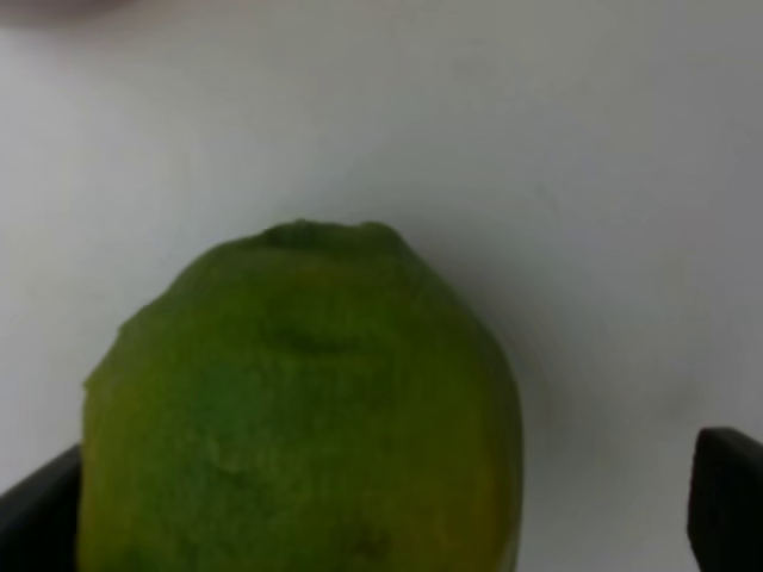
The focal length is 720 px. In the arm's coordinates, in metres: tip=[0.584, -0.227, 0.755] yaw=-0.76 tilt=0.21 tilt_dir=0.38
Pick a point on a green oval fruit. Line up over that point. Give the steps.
Green oval fruit: at (305, 411)
Going straight down, the gripper lands at: (393, 423)
Offset right in the picture ≈ -0.016 m
Offset up in the picture ≈ 0.024 m
Picture right, in the arm's axes = (cos(yaw), sin(yaw)) = (cos(-0.76), sin(-0.76)) = (0.725, -0.689)
Picture up, in the arm's axes = (-sin(yaw), cos(yaw)) = (0.689, 0.725)
Move = offset right × picture right + offset up × picture up = -0.016 × (0.725, -0.689) + 0.024 × (0.689, 0.725) = (0.005, 0.028) m
Target = tip + move = (0.584, -0.227) + (0.005, 0.028) = (0.589, -0.199) m
Length of the move = √(0.005² + 0.028²) = 0.028 m
Lined up before the move (within 0.02 m)? 0.028 ≥ 0.02, so no
